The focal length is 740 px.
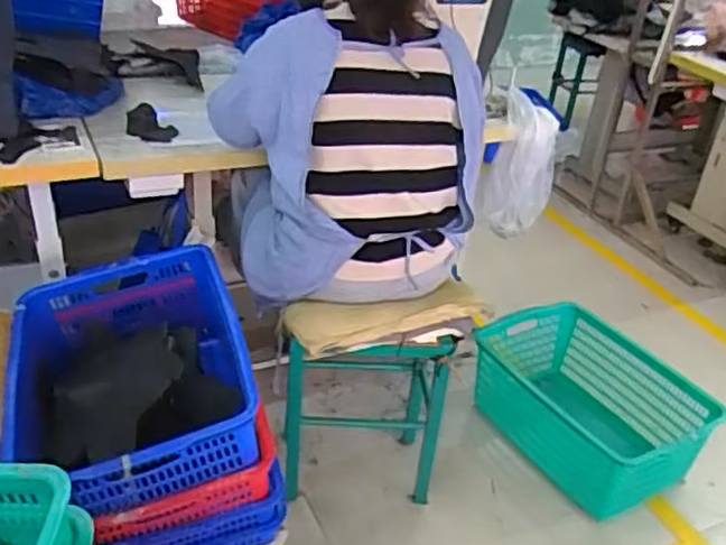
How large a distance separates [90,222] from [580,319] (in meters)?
1.643

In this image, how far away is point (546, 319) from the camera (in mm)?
2186

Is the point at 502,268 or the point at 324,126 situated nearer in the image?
the point at 324,126

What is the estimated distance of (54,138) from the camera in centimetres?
163.9

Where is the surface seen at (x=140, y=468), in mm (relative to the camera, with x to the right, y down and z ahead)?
(-348, 306, 1161)

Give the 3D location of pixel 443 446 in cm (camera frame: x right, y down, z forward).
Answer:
(21.2, 46.1, 196.4)

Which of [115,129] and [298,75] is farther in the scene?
[115,129]

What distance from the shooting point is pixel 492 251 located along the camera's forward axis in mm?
2056

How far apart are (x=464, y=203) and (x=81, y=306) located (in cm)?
84.9

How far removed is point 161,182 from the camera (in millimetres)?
1639

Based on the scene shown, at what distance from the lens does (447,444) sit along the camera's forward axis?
6.458 ft

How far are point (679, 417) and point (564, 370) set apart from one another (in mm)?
392

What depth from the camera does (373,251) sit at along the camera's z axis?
148.8 cm

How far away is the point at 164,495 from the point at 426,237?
700 mm

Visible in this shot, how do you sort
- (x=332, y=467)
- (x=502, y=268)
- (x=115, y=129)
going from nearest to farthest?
(x=115, y=129) → (x=332, y=467) → (x=502, y=268)

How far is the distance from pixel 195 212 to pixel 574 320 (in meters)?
1.147

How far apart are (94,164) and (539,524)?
1.314m

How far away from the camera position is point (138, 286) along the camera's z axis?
162.0 cm

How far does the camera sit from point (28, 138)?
1.586 m

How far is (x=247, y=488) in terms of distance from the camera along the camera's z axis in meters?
1.271

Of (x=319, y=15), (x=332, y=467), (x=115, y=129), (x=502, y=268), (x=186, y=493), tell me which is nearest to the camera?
(x=186, y=493)

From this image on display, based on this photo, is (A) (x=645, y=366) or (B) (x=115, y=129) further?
(A) (x=645, y=366)

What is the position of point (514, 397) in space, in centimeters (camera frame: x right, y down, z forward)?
(41.1, 33.8, 200.6)
